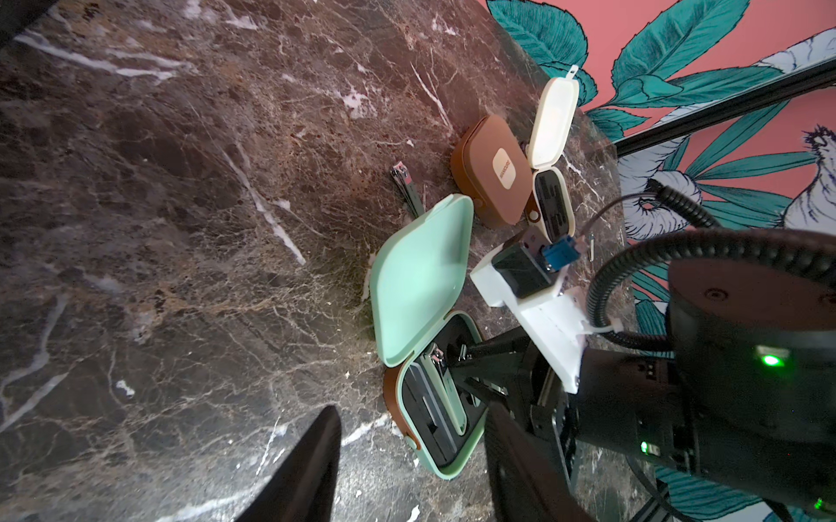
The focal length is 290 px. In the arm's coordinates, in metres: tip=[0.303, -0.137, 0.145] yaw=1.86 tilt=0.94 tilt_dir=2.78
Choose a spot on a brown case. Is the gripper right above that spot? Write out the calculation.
Brown case: at (489, 164)
Where the gripper would land: (284, 372)
Error right in the image ≈ 0.192 m
Error up in the image ≈ 0.193 m
Image right, in the arm's axes = (cos(yaw), sin(yaw)) = (cos(1.86), sin(1.86)) = (-0.285, 0.958)
Image up, in the arm's axes = (-sin(yaw), cos(yaw)) = (-0.958, -0.285)
Move = error right × image right + error up × image up = 0.192 × (-0.285, 0.958) + 0.193 × (-0.958, -0.285) = (-0.240, 0.129) m
Target = tip + move = (0.303, -0.137) + (-0.240, 0.129) = (0.063, -0.008) m
Distance to move = √((-0.240)² + 0.129²) = 0.272 m
Lined up (within 0.02 m)? 0.272 ≥ 0.02, so no
